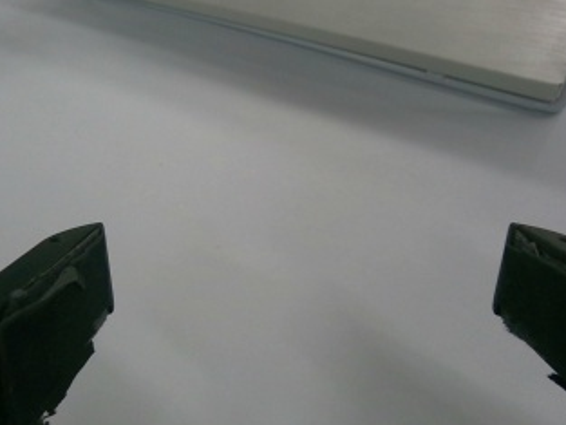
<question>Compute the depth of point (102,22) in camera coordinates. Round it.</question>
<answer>31 cm</answer>
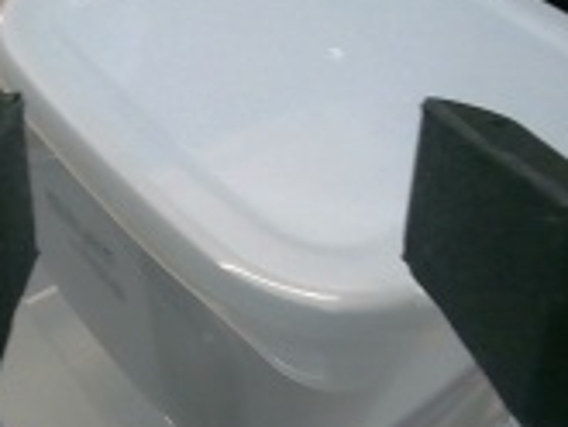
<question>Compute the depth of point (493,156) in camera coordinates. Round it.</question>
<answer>9 cm</answer>
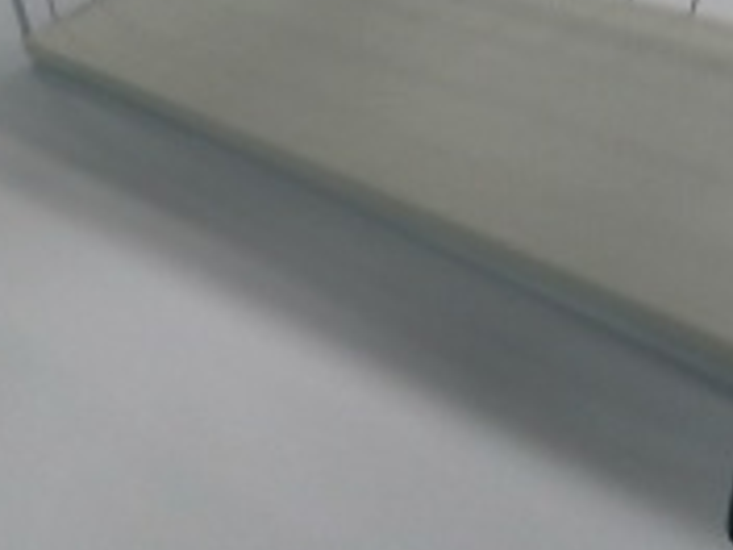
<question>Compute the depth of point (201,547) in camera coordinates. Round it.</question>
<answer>23 cm</answer>
